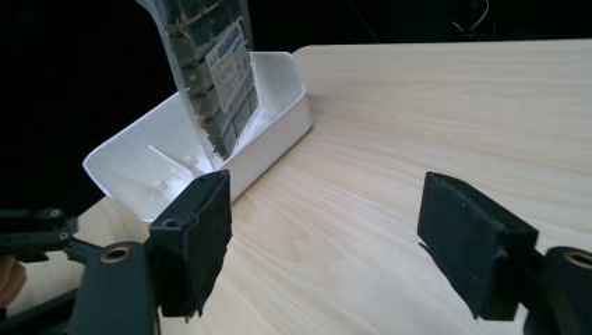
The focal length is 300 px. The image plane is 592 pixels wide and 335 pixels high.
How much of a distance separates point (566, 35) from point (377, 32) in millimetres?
742

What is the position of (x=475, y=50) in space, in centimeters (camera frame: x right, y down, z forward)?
(22.5, -14.5, 37.6)

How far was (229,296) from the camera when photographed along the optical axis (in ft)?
0.81

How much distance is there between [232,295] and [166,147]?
22.3 centimetres

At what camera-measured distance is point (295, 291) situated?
9.05 inches

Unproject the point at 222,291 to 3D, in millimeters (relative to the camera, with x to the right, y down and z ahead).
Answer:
(-61, 104, 255)

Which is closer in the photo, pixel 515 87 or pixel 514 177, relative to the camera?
pixel 514 177

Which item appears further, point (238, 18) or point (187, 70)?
point (238, 18)

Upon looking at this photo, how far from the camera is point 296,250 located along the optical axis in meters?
0.26

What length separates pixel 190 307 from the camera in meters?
0.07

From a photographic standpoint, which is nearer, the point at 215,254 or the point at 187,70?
the point at 215,254

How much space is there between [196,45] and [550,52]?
36.2 cm

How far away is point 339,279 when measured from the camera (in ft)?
0.73

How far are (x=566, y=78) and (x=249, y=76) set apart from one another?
1.064ft

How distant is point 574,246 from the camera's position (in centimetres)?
18.2

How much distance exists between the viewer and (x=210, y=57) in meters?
0.27

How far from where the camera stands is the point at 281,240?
270 millimetres

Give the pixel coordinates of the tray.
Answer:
(282,105)

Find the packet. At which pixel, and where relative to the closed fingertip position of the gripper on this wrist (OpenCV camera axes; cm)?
(212,77), offset (-8.5, -9.0, 16.9)
